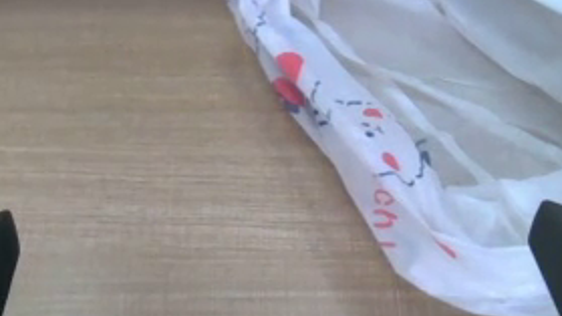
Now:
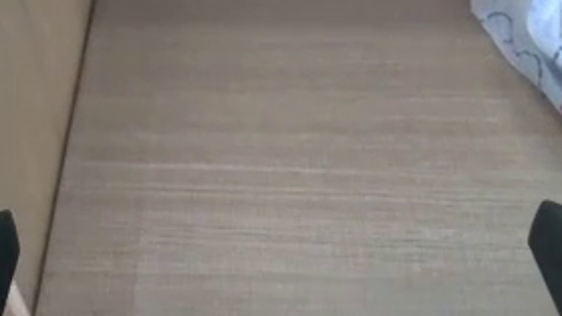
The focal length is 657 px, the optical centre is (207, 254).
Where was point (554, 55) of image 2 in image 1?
[257, 33]
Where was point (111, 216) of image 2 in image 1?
out of view
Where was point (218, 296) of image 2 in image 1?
out of view
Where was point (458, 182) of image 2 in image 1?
[158, 159]
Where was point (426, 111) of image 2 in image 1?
[147, 91]
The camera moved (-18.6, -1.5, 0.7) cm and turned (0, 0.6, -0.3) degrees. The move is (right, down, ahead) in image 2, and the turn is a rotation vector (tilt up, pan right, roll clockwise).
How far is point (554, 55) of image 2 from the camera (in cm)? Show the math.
Same point in image 1: (257, 33)
Lens distortion: small
With the camera's turn undone = (257, 33) rotated by (0, -0.6, 0.3) degrees = (251, 33)
Shift in x = 251 - 554 = -303 px
Pixels from centre = 251 - 207 = 44 px
Depth = (focal length * move right - pixels from centre * move ahead) / shift = (657 * (-18.6) - 44 * 0.7) / (-303) = (-12220.2 - 30.8) / (-303) = -12251 / (-303) = 40.4 cm
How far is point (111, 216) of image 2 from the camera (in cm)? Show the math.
Same point in image 1: out of view, so can't triangulate
Depth ≈ 37.4 cm
